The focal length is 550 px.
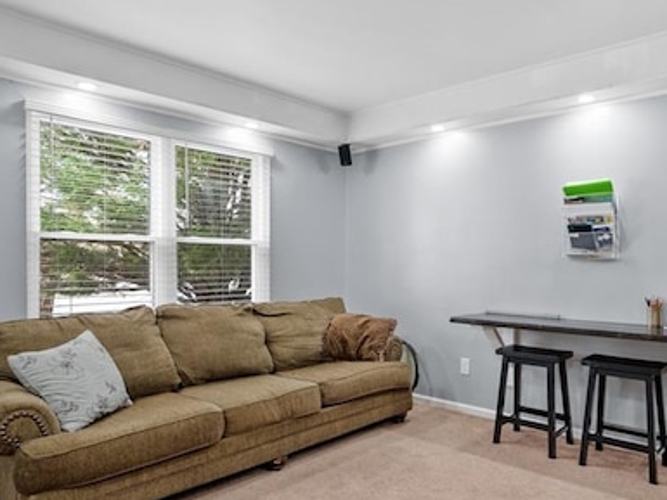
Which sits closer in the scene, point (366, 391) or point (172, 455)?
point (172, 455)

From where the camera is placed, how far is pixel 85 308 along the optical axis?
148 inches

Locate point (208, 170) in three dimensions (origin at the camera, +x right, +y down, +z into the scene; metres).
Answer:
(-0.93, -0.61, 4.43)

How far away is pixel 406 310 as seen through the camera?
15.9ft

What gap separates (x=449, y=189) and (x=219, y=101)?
6.23 feet

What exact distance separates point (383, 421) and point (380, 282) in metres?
1.39

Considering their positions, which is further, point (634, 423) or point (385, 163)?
point (385, 163)

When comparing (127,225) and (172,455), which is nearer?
(172,455)

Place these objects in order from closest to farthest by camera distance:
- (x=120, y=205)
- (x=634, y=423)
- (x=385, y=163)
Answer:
(x=634, y=423) < (x=120, y=205) < (x=385, y=163)

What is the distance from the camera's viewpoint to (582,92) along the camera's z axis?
3353 millimetres

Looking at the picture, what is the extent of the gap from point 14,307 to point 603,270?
3655 mm

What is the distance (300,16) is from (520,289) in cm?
241

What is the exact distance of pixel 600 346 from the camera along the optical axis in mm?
3533

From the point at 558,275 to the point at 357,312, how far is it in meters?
2.05

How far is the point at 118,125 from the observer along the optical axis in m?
3.91

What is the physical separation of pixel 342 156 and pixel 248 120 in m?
1.08

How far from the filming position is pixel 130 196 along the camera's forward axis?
13.1 ft

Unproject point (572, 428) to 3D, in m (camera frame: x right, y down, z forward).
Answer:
(1.67, 1.24, 3.61)

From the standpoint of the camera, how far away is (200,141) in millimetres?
4325

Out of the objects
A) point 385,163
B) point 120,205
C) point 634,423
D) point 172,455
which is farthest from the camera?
point 385,163

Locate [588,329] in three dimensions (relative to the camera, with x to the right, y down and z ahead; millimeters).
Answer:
(1528, 477, 3112)

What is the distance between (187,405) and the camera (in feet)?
9.87

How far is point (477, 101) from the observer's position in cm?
396
